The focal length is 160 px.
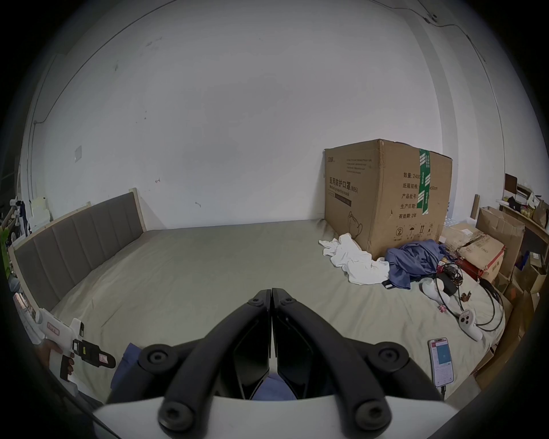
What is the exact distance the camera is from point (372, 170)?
0.520 metres

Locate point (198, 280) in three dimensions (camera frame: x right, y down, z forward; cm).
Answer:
(-29.6, 23.7, 56.3)

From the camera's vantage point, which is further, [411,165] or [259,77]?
[259,77]

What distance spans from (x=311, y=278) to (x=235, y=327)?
1.791ft

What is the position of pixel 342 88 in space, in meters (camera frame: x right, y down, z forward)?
(0.490, -0.947, 0.852)

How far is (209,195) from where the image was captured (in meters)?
1.108

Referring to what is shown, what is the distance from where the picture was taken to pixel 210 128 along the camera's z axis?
3.110 ft

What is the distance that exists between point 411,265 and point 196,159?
1.353 metres

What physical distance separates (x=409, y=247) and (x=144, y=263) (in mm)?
1263

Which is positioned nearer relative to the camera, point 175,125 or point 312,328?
point 312,328

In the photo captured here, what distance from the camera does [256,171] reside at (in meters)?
1.065

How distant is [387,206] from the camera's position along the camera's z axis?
0.518 meters

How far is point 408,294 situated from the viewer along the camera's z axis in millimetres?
392

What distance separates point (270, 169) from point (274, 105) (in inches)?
17.64

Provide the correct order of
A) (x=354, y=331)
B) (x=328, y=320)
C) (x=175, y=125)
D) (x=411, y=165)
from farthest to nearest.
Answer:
(x=175, y=125) → (x=411, y=165) → (x=328, y=320) → (x=354, y=331)

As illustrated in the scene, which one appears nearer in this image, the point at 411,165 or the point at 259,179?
the point at 411,165

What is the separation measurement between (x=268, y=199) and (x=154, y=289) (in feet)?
2.882

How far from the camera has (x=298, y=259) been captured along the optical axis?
0.693 m

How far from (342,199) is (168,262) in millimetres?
961

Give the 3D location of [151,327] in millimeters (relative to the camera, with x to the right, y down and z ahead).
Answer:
(-376, 327, 326)

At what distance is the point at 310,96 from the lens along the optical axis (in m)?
0.887

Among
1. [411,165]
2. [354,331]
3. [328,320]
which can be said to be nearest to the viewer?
[354,331]

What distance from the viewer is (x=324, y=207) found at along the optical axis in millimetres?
1164
